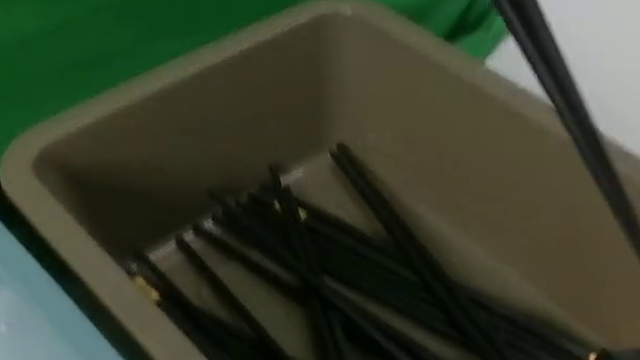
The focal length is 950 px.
Query: Compared with the spot at pixel <255, 191>, is the spot at pixel <581, 204> farther from the camera? (yes/no)
Result: No.
Query: Can you tell how far the spot at pixel <558, 235> is from the camera (mm)?
Result: 455 millimeters.
Query: Depth estimate for the spot at pixel <424, 307>, please. [mm]
Result: 459 millimeters.
Query: I'd like the distance from the camera to the spot at pixel <402, 229>. [mm]
Result: 499 millimeters.
Query: The spot at pixel <313, 162> or the spot at pixel <90, 34>: which one is farther away from the camera?
Result: The spot at pixel <313, 162>.
Query: what is distance between the spot at pixel <581, 204> and the spot at pixel <90, 34>
[mm]
Result: 233 millimeters.
Query: What is the true 3D distance from the spot at pixel <255, 191> to the spot at pixel <424, 307> (mm)?
Result: 118 millimeters.
